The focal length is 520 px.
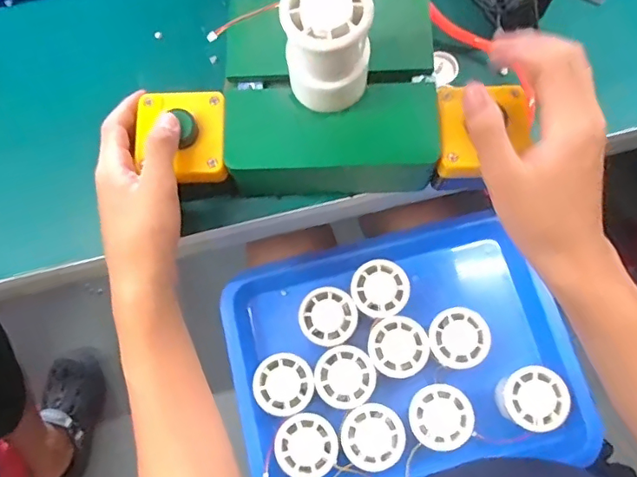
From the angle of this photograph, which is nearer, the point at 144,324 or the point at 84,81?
the point at 144,324

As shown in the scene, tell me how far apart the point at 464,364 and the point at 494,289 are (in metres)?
0.098

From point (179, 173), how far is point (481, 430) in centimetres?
37.8

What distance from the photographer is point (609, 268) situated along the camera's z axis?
336 millimetres

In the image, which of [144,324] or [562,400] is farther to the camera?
[562,400]

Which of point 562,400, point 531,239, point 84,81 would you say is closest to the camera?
point 531,239

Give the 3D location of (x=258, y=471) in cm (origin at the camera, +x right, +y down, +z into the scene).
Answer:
(-5.8, 22.4, 49.6)

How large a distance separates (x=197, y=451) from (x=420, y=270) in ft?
0.989

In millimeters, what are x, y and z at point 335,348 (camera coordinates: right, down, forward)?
(16, 106, 501)

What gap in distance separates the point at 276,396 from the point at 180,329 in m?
0.156

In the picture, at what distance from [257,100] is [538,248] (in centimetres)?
22.9

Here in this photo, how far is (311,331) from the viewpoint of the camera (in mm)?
506

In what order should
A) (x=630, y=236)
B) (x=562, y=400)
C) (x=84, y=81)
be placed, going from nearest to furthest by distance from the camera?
1. (x=562, y=400)
2. (x=84, y=81)
3. (x=630, y=236)

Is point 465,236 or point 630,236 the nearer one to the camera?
point 465,236

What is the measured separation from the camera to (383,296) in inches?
20.17

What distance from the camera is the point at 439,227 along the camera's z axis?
1.829ft

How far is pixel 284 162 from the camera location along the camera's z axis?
40.2cm

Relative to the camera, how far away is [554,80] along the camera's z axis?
0.311 m

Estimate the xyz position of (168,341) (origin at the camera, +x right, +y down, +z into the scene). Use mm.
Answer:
(-105, 72, 362)

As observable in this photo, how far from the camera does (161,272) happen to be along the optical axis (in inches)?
14.33

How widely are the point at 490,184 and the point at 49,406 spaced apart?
39.17 inches

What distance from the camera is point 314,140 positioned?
0.401 metres

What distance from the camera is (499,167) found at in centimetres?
32.2
